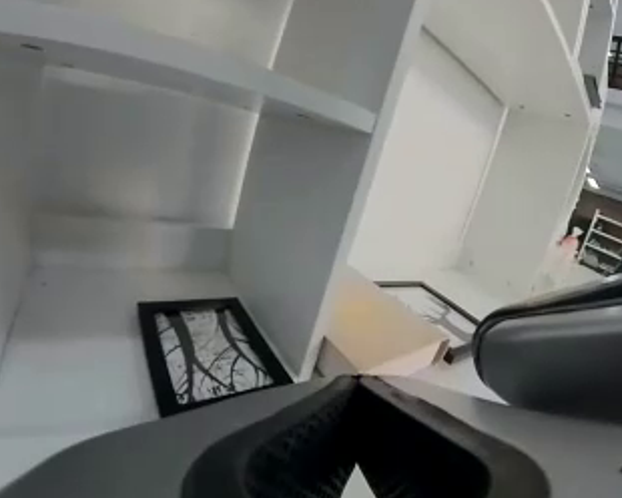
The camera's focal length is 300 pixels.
Q: In terms of distance to the camera, which is greater: the spot at [322, 119] or the spot at [251, 302]?
A: The spot at [251, 302].
Q: Which one's further back, the spot at [412, 191] or the spot at [287, 63]?
A: The spot at [412, 191].
Q: What depth would a depth sensor at the camera report for the spot at [179, 306]?
A: Around 32.9 centimeters.
Q: Depth reading at the spot at [430, 245]?
A: Around 76.1 centimeters.
Q: distance from camera to the spot at [348, 233]?
A: Around 24.3 centimeters.
